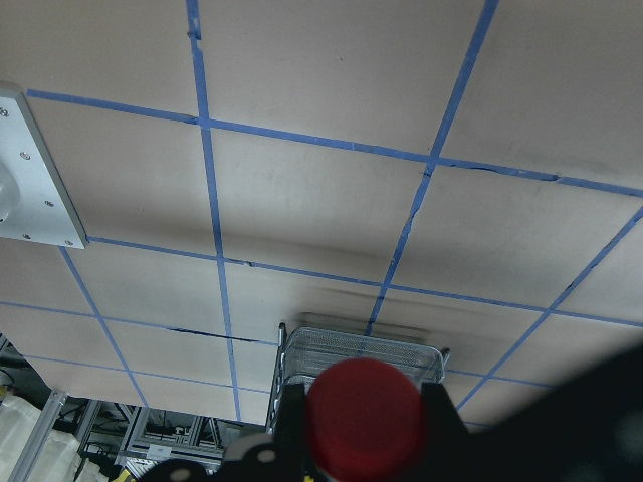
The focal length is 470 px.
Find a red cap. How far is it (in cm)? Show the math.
Position in the image: (365, 409)
Edge pixels: (306, 420), (424, 420)
Apparent size = 424 − 306 = 118 px
Actual size ≈ 3.4 cm
Depth = focal length × actual size / apparent size = 470 × 3.4 / 118 = 13.5 cm
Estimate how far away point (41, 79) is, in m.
0.463
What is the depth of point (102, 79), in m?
0.456
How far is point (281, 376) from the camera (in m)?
0.787
